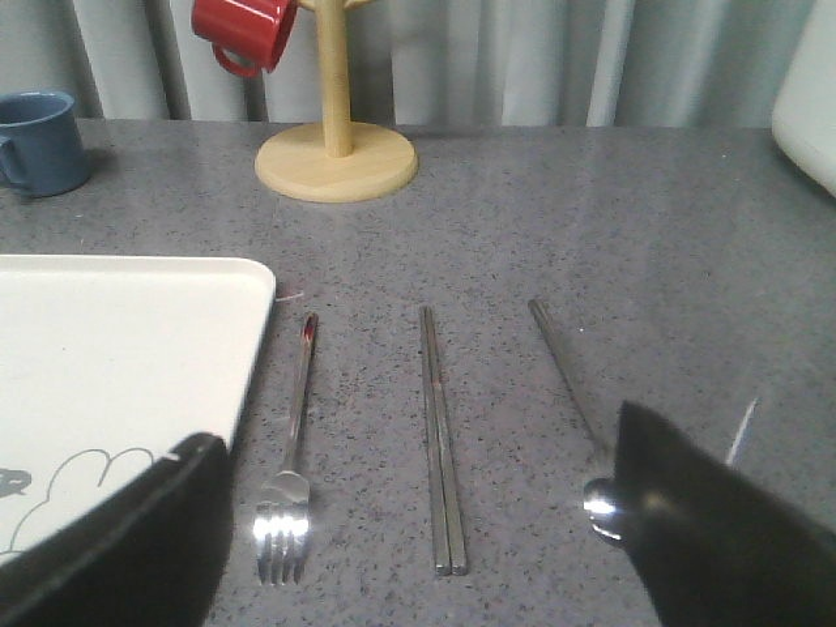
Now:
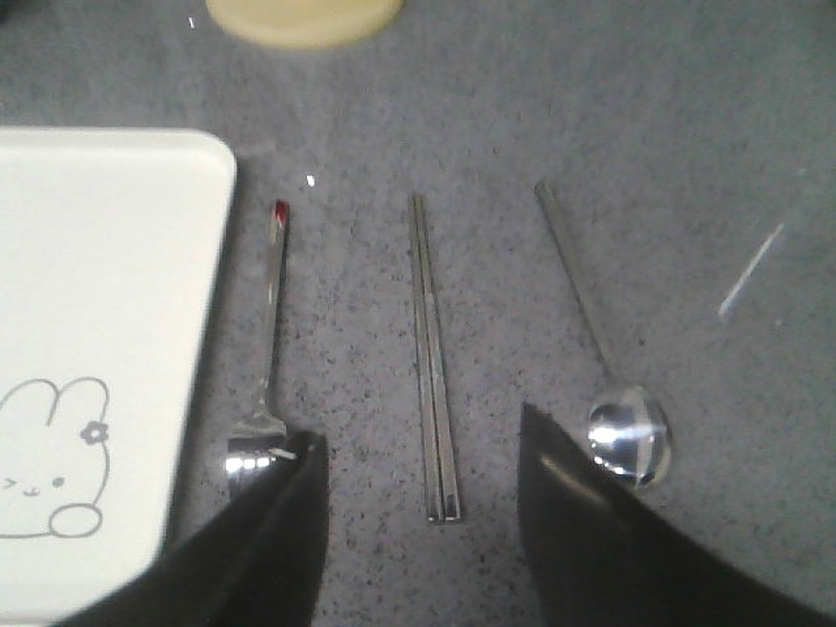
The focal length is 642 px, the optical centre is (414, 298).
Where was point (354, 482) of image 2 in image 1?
[368, 538]
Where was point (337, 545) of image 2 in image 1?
[351, 591]
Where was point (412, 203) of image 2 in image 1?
[423, 314]
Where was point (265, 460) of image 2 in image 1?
[289, 517]
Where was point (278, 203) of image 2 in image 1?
[309, 314]
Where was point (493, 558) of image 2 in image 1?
[496, 605]
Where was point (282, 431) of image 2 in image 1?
[306, 489]
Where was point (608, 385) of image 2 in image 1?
[598, 460]
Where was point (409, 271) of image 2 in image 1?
[420, 366]
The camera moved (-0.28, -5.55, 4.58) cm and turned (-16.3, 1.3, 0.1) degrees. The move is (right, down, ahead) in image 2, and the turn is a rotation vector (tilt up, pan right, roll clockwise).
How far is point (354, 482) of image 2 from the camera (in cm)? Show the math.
Same point in image 1: (368, 538)
Lens distortion: small
With the camera's turn undone = (368, 538) rotated by (16.3, -1.3, -0.1) degrees = (357, 345)
Disparity in y = 345 - 482 = -137 px
Pixels from centre = 345 - 298 = 47 px
Depth = (focal length * move down - pixels from centre * move ahead) / disparity = (642 * (-5.55) - 47 * 4.58) / (-137) = (-3563.1 - 215.26) / (-137) = -3778.36 / (-137) = 27.6 cm
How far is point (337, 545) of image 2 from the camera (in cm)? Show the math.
Same point in image 1: (351, 591)
Lens distortion: small
With the camera's turn undone = (351, 591) rotated by (16.3, -1.3, -0.1) degrees = (342, 391)
Disparity in y = 391 - 545 = -154 px
Pixels from centre = 391 - 298 = 93 px
Depth = (focal length * move down - pixels from centre * move ahead) / disparity = (642 * (-5.55) - 93 * 4.58) / (-154) = (-3563.1 - 425.94) / (-154) = -3989.04 / (-154) = 25.9 cm
